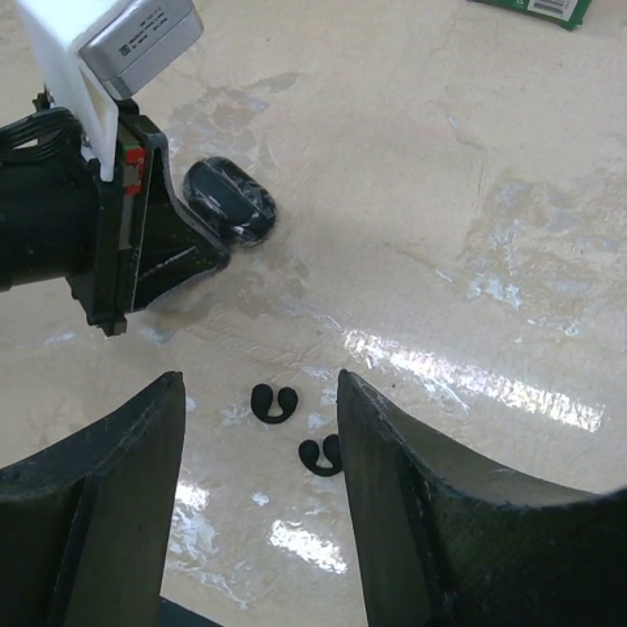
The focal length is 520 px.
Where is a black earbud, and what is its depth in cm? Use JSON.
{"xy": [263, 395], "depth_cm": 29.6}
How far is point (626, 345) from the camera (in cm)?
27.0
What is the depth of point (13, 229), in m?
0.202
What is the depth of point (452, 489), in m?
0.065
